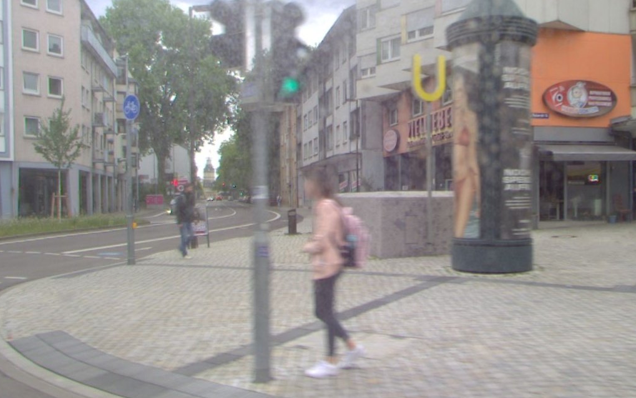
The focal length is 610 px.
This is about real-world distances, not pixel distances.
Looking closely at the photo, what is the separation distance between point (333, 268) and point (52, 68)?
4396cm

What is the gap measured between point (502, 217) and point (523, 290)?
5.83ft

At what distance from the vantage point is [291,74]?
16.7 feet

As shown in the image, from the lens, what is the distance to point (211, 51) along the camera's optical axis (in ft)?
16.2

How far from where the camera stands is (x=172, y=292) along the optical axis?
10.2 metres

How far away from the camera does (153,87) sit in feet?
269

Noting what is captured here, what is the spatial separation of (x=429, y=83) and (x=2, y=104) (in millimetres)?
27554

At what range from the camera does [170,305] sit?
9.09 m

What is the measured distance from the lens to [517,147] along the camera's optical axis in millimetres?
10602

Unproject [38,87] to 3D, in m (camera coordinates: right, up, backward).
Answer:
(-20.23, 7.84, -46.95)

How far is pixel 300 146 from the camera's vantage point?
67734 millimetres

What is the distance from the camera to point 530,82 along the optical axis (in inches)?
432

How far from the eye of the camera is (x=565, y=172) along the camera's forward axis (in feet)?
71.2

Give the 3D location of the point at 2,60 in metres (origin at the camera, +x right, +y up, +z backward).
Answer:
(-19.81, 8.38, -40.97)

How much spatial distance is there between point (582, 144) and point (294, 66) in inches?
752

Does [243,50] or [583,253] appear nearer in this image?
[243,50]

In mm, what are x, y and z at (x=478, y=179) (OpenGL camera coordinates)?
(2896, 331, -10777)

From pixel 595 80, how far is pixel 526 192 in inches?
519

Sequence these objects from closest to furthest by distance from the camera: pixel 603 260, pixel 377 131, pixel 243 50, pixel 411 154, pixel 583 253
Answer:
pixel 243 50, pixel 603 260, pixel 583 253, pixel 411 154, pixel 377 131

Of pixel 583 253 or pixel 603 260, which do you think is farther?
pixel 583 253

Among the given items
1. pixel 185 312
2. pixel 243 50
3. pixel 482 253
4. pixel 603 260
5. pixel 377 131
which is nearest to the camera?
pixel 243 50

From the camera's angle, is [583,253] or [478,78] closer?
[478,78]

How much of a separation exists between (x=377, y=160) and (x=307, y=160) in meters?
23.5
